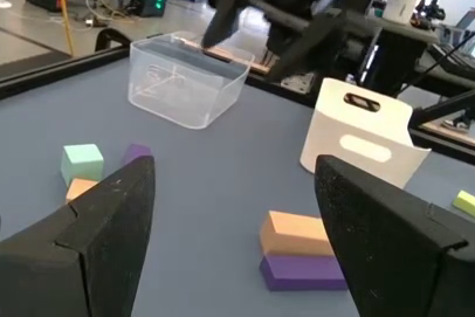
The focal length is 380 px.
gripper has to go left to reach the teal cube located at x=81, y=157?
Yes.
gripper has to go left to reach the purple block located at x=291, y=271?
No.
In the gripper's camera frame: up or down to point at the purple block located at x=291, y=271?
down
